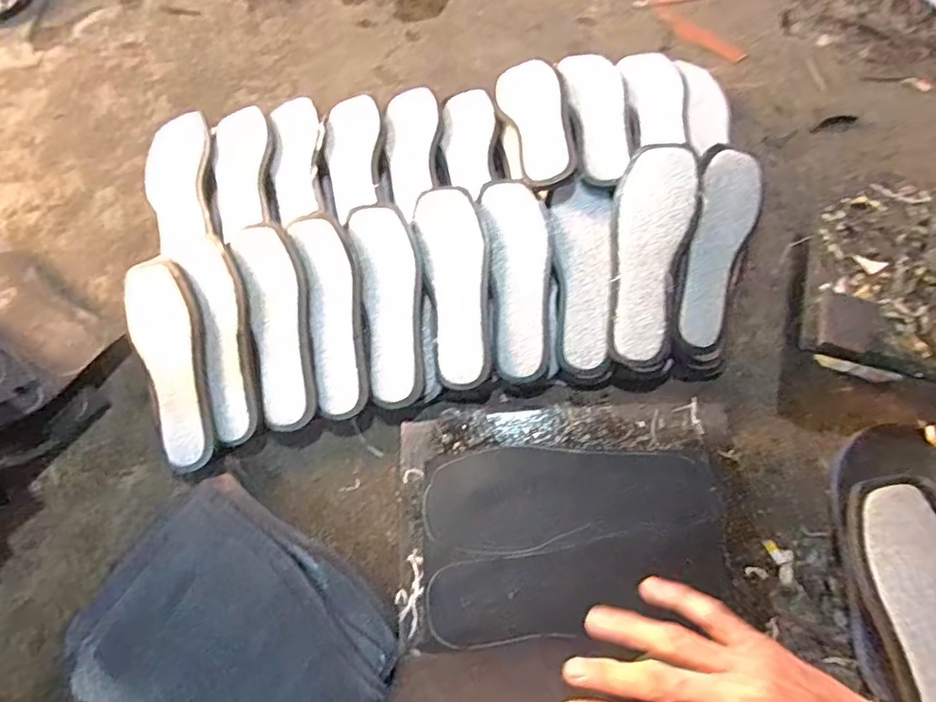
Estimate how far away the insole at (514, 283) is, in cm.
61.0
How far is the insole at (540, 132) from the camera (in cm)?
66.4
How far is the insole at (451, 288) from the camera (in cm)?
60.4
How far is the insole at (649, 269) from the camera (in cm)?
59.0
